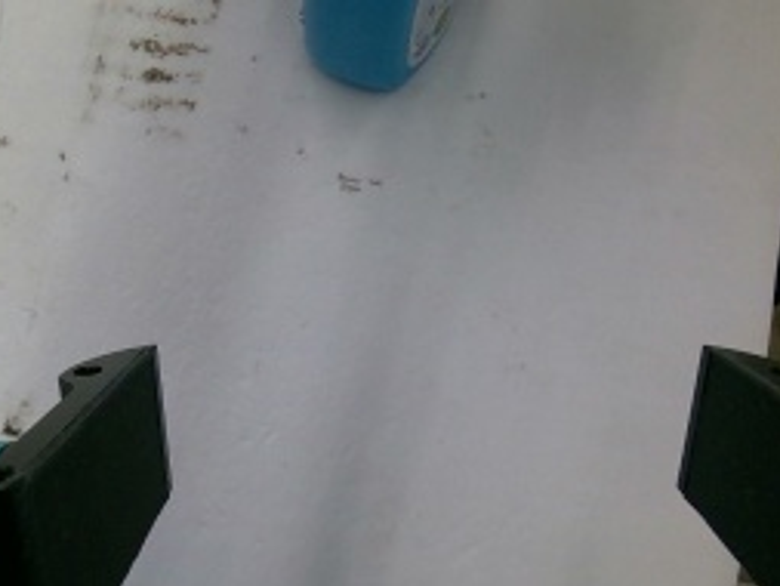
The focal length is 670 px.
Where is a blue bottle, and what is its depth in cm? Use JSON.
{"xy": [374, 38], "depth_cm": 21.4}
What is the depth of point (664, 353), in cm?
24.3
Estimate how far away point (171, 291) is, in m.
0.236
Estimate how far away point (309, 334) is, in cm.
23.7
